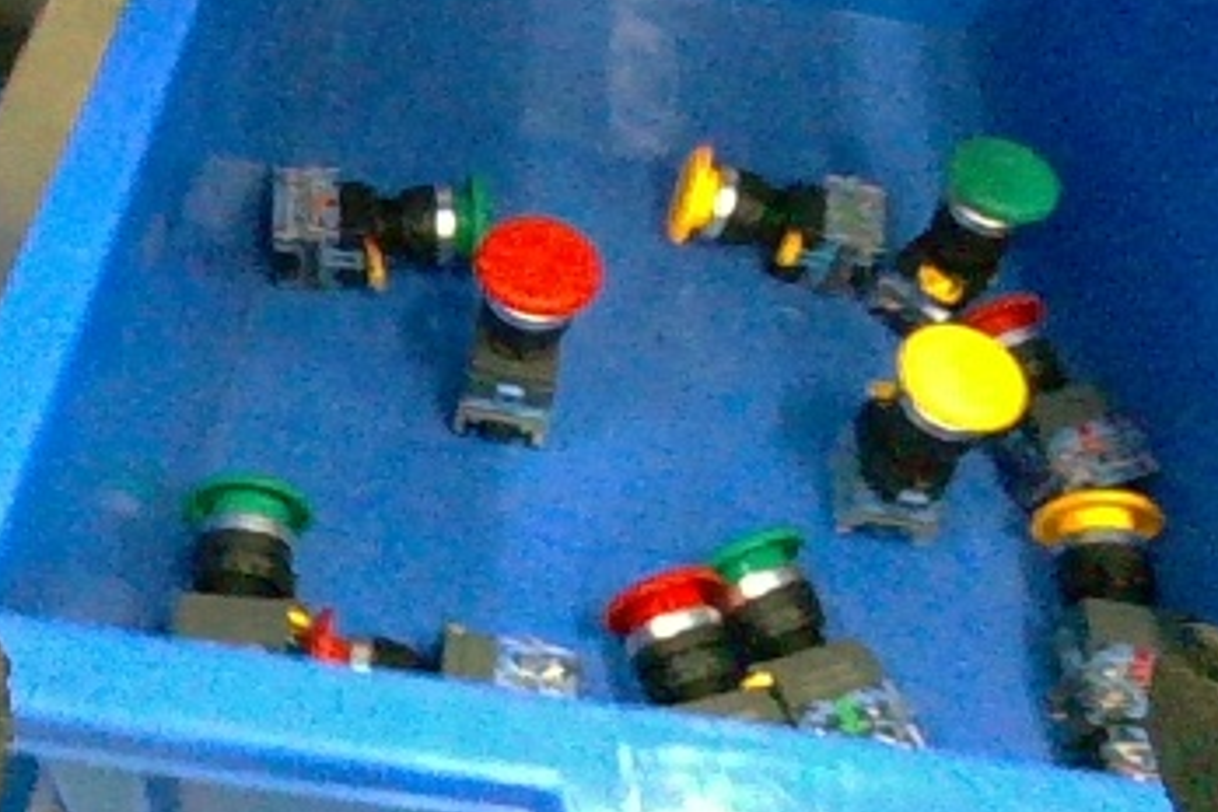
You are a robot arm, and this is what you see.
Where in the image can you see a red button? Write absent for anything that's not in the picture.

(x=537, y=271)

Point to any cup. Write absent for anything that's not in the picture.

absent

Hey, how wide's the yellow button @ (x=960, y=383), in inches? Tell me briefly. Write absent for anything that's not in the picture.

1.6 inches or so.

